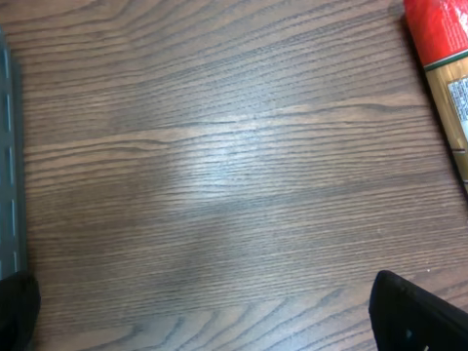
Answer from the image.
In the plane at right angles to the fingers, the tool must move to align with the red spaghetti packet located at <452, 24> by 19.7 cm right and 7.1 cm up.
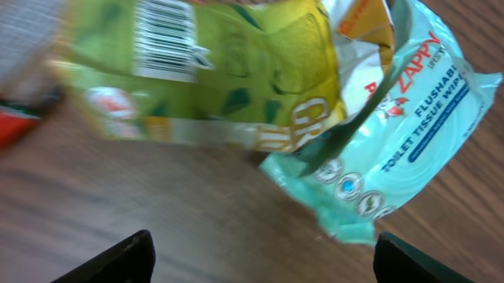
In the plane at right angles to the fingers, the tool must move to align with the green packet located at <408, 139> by 6.6 cm right and 2.4 cm up.
